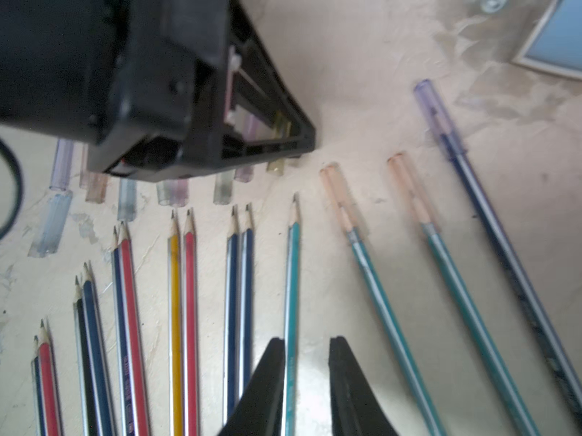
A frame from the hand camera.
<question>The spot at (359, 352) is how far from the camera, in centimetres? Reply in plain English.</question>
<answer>In this image, the depth of the spot at (359, 352) is roughly 13.4 centimetres.</answer>
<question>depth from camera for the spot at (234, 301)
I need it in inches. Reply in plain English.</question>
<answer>In this image, the depth of the spot at (234, 301) is roughly 6.2 inches.</answer>
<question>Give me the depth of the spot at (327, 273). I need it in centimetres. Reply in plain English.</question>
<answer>The estimated depth of the spot at (327, 273) from the camera is 14.7 centimetres.</answer>
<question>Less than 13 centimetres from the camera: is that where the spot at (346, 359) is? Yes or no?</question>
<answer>yes</answer>
